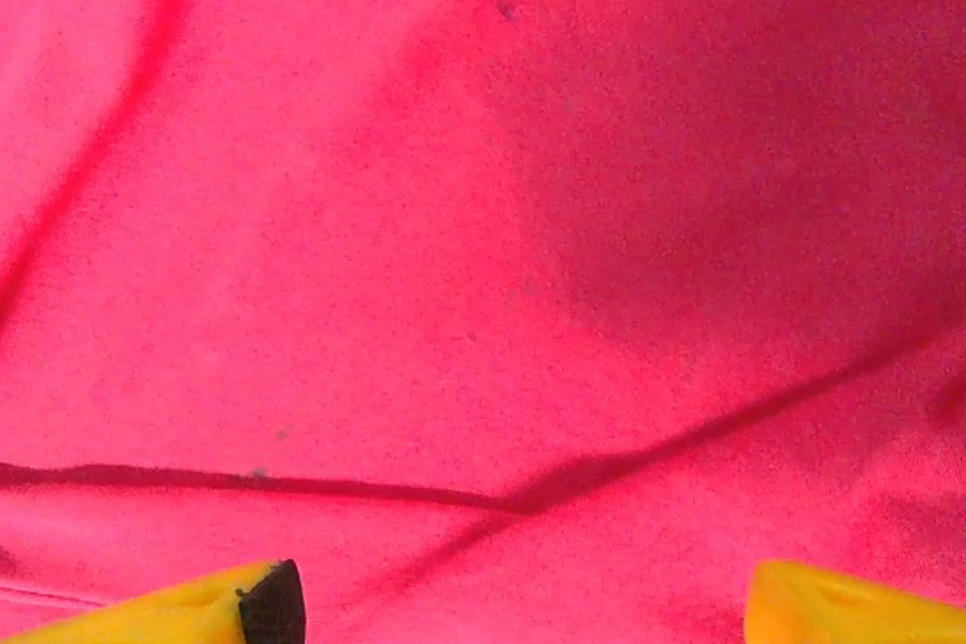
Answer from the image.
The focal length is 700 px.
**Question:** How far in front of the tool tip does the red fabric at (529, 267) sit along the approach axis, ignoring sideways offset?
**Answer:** Approx. 0.077 m

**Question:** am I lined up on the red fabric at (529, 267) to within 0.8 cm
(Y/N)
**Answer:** N

